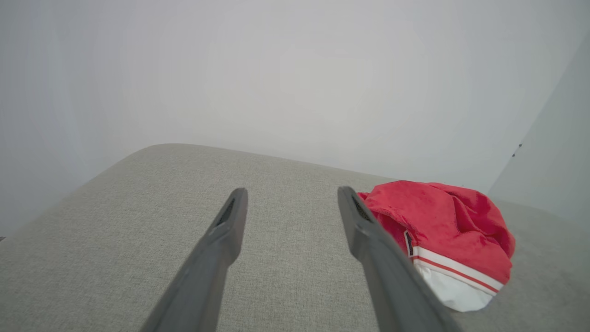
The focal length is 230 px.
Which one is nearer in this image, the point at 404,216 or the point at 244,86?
the point at 404,216

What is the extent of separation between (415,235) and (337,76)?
45.7cm

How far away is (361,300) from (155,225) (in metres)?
0.255

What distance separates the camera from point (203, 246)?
0.242ft

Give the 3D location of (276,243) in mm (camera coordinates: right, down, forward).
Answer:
(-22, 101, 280)

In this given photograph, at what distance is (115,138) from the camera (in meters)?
0.674

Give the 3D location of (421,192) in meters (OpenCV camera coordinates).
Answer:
(0.162, 0.040, 0.289)

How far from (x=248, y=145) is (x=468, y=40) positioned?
25.34 inches

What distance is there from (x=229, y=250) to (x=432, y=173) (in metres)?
0.787

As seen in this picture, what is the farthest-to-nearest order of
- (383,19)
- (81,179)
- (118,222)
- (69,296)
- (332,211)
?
(81,179) > (383,19) > (332,211) > (118,222) > (69,296)

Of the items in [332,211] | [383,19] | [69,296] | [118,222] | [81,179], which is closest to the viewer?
[69,296]

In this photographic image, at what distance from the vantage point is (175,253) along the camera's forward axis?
0.248m

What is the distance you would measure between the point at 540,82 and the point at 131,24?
1.103 metres

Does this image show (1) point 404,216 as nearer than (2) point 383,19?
Yes

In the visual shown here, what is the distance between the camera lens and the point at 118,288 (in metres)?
0.208

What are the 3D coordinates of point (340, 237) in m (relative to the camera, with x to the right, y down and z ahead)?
(0.062, 0.102, 0.303)

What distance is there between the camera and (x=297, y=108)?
624 millimetres

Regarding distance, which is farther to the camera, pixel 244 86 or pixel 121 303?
pixel 244 86

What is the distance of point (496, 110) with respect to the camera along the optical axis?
636 mm

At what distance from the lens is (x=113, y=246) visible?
24.5 centimetres

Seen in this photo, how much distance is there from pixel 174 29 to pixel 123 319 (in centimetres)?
59.7

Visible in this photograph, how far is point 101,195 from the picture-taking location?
323 mm

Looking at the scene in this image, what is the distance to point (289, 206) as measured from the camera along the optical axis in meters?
0.345
